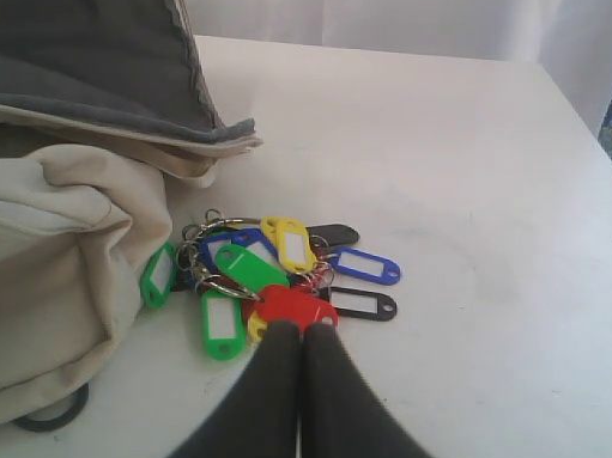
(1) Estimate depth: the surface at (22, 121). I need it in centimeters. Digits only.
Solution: 28
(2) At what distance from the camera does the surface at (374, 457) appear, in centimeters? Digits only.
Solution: 7
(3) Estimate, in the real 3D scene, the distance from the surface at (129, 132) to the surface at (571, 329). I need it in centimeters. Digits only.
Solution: 28
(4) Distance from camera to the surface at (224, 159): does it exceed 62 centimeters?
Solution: No
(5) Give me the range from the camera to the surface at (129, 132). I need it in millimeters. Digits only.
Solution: 306
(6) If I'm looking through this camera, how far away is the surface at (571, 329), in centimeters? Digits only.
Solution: 36
